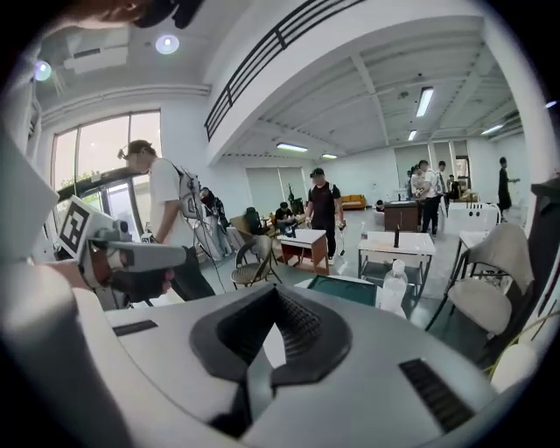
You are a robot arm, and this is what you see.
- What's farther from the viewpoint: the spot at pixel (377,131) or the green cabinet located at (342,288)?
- My answer is the spot at pixel (377,131).
